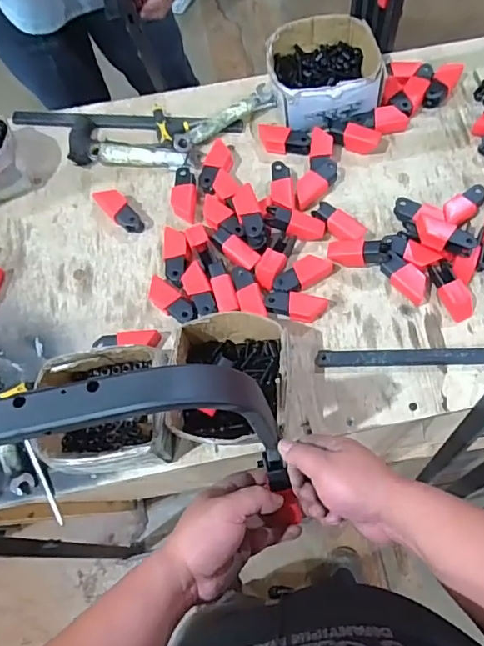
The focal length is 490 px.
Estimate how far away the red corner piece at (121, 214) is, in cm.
74.3
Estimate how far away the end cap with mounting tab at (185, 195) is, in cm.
74.9
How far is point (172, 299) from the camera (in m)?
0.697
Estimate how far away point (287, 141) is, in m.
0.769
